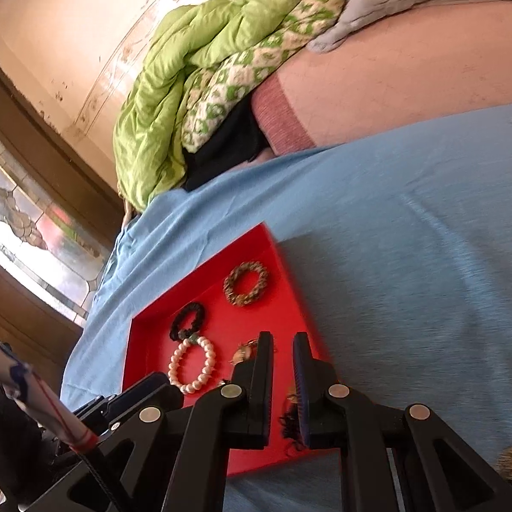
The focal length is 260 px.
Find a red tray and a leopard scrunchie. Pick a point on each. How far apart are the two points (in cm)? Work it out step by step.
Red tray: pixel (146, 340), depth ≈ 33.3 cm
Leopard scrunchie: pixel (233, 292), depth ≈ 28.7 cm
Difference across the image ≈ 15.9 cm
Depth difference = 33.3 - 28.7 = 4.6 cm
Total distance = sqrt(difference across the image^2 + depth difference^2) = sqrt(15.9^2 + 4.6^2) = 16.6 cm
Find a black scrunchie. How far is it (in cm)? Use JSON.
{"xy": [198, 312], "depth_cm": 30.0}
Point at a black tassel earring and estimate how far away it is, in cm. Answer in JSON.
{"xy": [289, 420], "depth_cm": 16.4}
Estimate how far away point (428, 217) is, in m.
0.21
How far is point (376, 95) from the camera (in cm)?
33.8
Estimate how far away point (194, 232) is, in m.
0.47
